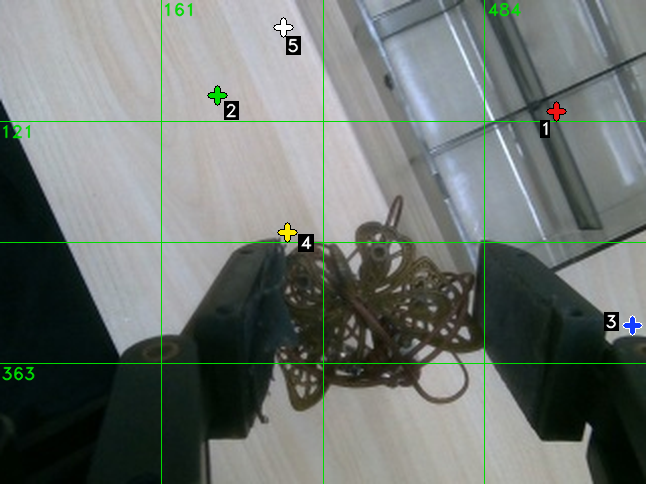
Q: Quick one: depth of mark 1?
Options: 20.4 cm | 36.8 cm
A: 20.4 cm
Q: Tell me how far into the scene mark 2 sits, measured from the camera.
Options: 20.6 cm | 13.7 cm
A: 20.6 cm
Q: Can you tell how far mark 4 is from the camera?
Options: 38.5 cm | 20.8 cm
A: 20.8 cm
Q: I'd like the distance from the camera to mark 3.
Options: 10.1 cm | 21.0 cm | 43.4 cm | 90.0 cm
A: 21.0 cm
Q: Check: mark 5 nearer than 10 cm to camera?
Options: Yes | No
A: No
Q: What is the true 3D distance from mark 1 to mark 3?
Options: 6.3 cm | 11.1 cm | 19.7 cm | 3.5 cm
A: 11.1 cm
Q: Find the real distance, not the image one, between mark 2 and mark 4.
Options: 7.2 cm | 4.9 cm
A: 7.2 cm
